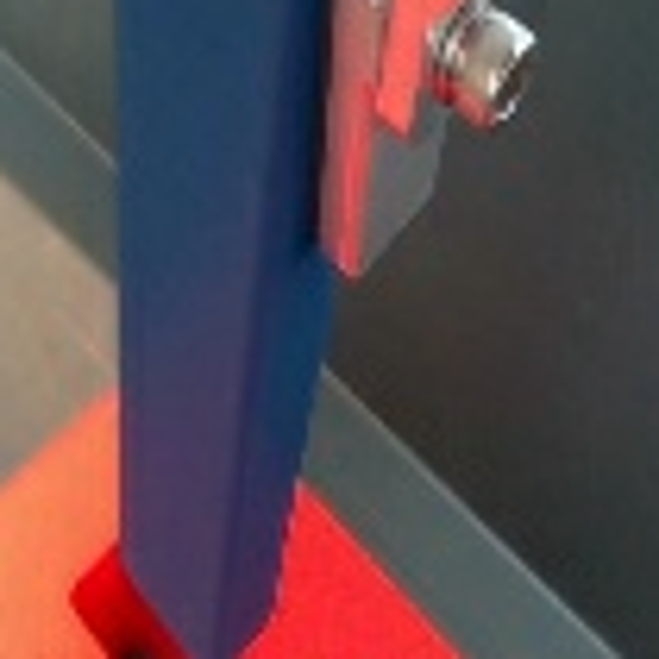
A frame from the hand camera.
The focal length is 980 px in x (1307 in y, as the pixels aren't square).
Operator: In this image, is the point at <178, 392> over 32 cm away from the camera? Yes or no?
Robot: no
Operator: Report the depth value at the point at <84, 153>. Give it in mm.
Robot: 374 mm
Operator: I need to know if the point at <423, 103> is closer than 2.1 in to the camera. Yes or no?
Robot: no
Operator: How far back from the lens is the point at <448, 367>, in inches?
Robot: 12.4 in
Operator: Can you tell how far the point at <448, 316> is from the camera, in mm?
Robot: 311 mm
